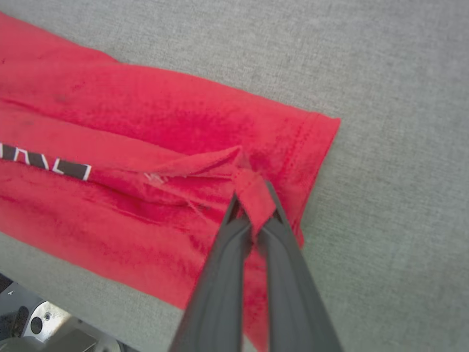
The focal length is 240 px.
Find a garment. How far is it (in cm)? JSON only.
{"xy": [158, 141], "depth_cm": 15.4}
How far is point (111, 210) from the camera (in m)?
0.154
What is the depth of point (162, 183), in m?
0.150
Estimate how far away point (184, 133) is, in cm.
15.1
